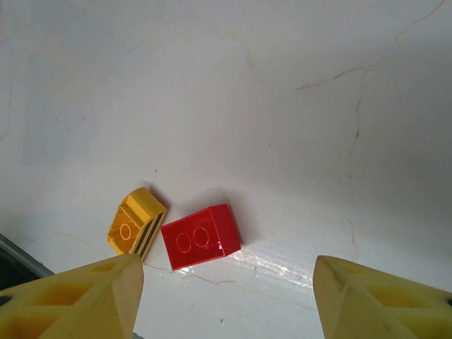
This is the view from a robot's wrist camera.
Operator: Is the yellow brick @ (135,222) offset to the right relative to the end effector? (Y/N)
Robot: N
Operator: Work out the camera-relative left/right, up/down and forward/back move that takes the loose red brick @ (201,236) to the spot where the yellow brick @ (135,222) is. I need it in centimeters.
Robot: left by 5.3 centimetres, up by 0.3 centimetres, forward by 3.2 centimetres
